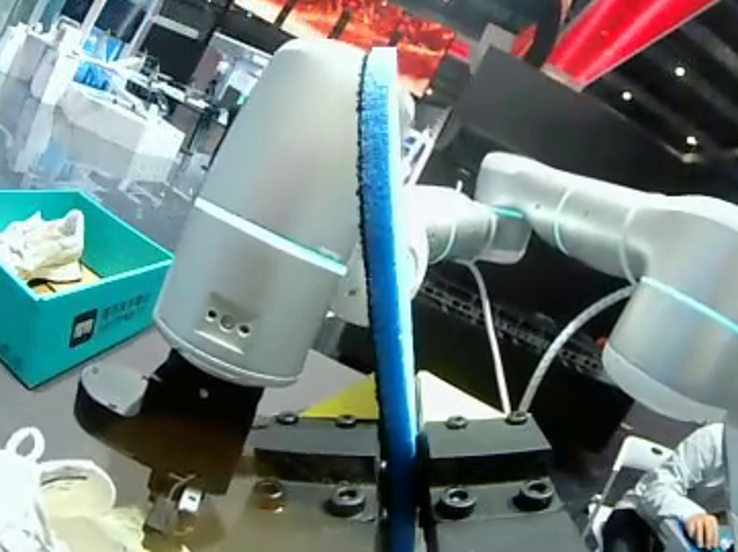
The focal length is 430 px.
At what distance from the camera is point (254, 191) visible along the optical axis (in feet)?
0.668

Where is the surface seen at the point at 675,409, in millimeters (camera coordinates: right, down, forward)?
(253, 125, 289)

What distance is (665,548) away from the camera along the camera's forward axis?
2.580 ft

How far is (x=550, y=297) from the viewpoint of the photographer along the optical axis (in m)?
2.462

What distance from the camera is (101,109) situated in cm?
370.3

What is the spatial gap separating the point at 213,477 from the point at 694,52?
5939 mm

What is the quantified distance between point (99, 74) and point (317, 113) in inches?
205.52

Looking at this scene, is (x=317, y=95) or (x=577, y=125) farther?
(x=577, y=125)

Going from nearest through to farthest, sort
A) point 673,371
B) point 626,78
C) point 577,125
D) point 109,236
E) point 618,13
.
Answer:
point 673,371
point 109,236
point 577,125
point 618,13
point 626,78

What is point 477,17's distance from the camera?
17.146 ft

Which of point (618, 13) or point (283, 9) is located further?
point (283, 9)

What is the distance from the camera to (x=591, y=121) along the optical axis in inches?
81.04

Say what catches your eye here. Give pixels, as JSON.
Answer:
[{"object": "insole", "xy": [381, 344]}]

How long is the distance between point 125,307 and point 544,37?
5.518 m

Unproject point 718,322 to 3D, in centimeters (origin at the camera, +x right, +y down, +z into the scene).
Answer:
(26.9, 4.7, 25.7)

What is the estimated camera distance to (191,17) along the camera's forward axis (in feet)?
16.742

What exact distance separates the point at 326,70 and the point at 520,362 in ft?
8.145

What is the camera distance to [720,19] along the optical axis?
2.885 meters
